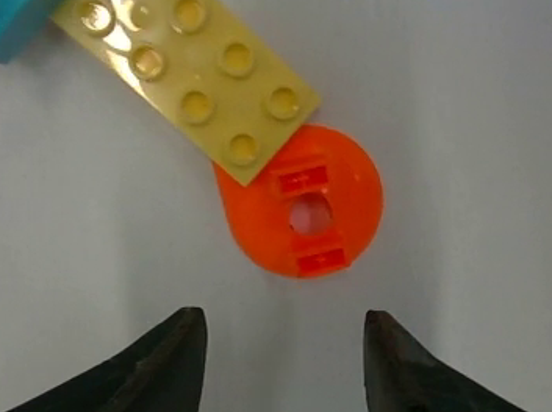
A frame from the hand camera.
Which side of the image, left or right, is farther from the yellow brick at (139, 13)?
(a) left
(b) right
(b)
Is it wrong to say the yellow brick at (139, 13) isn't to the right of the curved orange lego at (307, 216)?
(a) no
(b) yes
(a)
